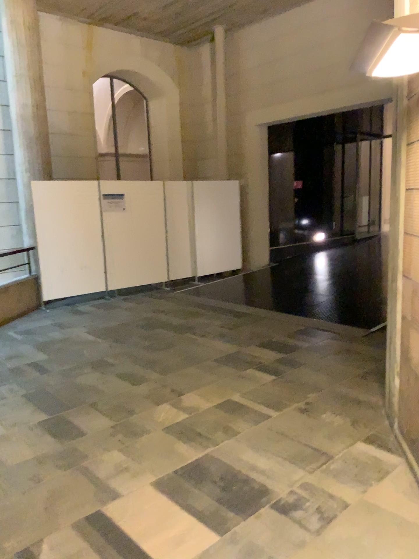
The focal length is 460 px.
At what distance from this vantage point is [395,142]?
2.94 m

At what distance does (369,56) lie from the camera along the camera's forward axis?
184 cm

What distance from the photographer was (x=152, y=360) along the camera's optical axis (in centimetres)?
457

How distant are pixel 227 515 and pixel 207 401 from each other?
1.33 metres

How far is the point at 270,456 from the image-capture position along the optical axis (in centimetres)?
282

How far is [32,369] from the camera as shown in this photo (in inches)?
174

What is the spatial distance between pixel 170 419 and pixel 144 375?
899 millimetres

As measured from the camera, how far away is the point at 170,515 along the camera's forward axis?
233 centimetres

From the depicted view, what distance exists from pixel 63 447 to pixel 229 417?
3.77 feet

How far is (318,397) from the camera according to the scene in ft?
11.8

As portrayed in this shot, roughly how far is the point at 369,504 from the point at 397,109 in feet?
7.70

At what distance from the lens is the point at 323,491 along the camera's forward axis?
248cm

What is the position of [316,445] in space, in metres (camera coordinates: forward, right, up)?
(2.93, 0.67, -1.06)

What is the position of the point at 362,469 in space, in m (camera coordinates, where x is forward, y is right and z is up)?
(2.66, 0.87, -1.10)

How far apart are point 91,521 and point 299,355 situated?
8.91 ft

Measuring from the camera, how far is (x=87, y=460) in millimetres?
2859

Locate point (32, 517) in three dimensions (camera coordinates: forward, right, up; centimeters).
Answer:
(235, -90, -122)
